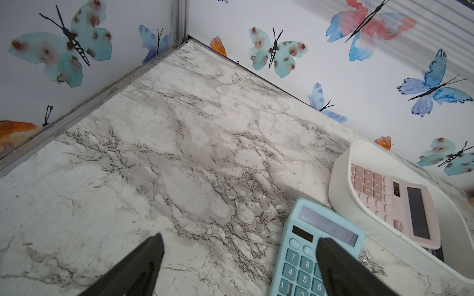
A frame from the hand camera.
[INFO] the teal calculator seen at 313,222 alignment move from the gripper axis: right by 108 mm, down by 109 mm
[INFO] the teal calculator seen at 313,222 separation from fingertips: 188 mm
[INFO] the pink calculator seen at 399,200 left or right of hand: right
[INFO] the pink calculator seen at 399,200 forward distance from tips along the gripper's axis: 168 mm
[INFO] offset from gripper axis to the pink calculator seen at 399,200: right by 291 mm, down by 125 mm
